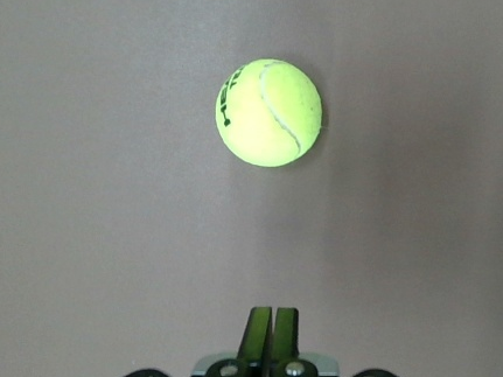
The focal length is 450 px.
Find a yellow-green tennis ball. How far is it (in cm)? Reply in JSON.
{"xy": [269, 105], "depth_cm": 25.9}
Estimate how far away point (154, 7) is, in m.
0.304
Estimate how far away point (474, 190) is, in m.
0.329
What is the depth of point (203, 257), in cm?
32.5
